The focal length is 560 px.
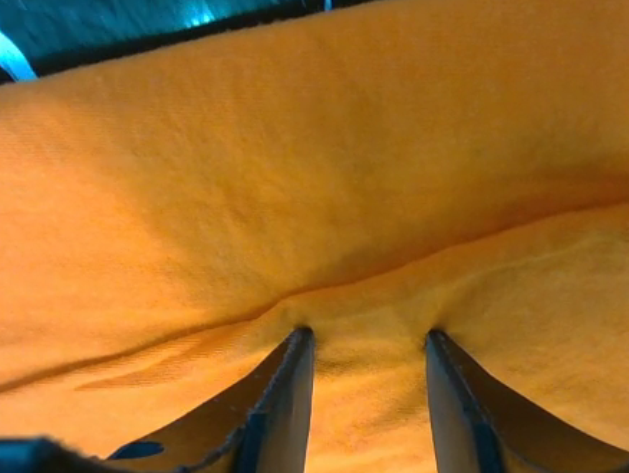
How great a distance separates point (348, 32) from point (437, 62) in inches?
0.66

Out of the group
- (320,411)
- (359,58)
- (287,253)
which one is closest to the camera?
(359,58)

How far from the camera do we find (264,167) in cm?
11.7

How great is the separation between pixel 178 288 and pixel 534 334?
86mm

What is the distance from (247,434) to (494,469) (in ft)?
0.115

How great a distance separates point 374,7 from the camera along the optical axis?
98 mm

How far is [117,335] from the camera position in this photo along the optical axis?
5.71 inches

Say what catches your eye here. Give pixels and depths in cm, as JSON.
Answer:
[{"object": "orange shirt", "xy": [341, 177], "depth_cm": 11.6}]

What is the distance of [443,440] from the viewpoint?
0.373 ft

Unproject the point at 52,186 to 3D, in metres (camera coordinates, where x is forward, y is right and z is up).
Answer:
(0.124, -0.055, 0.010)

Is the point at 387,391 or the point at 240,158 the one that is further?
the point at 387,391

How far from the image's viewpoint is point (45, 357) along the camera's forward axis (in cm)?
15.1

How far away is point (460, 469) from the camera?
0.091 m

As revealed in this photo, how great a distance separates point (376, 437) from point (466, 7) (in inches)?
4.49

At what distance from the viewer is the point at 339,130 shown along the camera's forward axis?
111 mm

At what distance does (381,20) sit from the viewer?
0.099 metres

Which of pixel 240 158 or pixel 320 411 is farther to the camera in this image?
pixel 320 411

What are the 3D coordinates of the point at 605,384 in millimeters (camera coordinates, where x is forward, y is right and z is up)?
(136, 75, -38)
